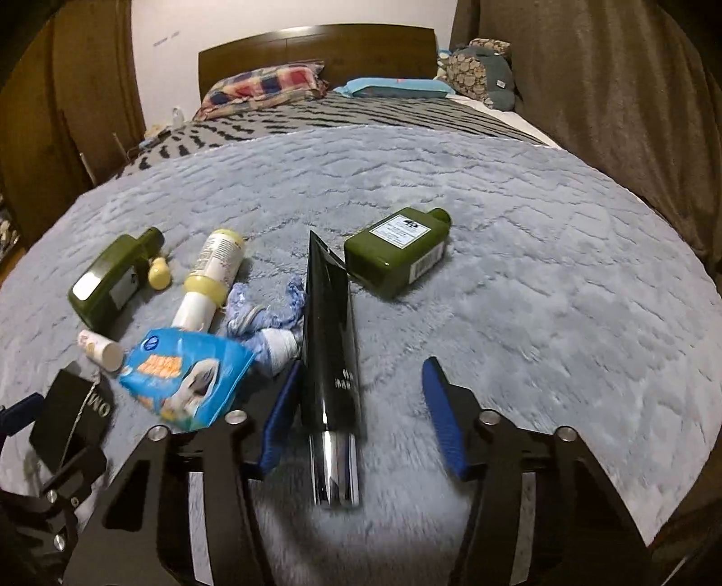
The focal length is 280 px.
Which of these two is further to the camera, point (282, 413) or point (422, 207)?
point (422, 207)

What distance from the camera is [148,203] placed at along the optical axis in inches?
12.76

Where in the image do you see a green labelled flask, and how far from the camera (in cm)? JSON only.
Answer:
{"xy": [397, 250], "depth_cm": 15.5}

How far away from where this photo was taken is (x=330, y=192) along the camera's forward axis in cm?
27.4

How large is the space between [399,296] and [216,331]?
0.370 feet

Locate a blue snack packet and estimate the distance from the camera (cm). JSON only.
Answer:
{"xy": [189, 379], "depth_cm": 10.6}

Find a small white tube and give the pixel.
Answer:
(99, 350)

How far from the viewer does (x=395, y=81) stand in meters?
1.076

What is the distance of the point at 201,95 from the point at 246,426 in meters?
1.972

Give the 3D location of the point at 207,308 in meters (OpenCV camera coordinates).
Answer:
(-0.093, 0.007, 0.150)

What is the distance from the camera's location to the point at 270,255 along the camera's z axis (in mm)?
202

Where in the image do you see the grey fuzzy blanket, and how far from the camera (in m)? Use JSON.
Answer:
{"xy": [519, 280], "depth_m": 0.173}

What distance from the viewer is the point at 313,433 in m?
0.092

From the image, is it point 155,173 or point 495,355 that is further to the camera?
point 155,173

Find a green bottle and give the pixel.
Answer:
(113,280)

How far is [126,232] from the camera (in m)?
0.266

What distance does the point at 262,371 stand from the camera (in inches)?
4.69

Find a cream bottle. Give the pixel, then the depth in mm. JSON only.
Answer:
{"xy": [207, 280], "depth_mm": 155}

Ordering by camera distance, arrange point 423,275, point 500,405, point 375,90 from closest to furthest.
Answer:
point 500,405 < point 423,275 < point 375,90

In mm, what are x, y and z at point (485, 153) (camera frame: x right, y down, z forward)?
(216, -246, 399)

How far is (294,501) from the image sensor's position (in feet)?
0.283

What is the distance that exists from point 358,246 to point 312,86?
1315 mm

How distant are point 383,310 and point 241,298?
83mm
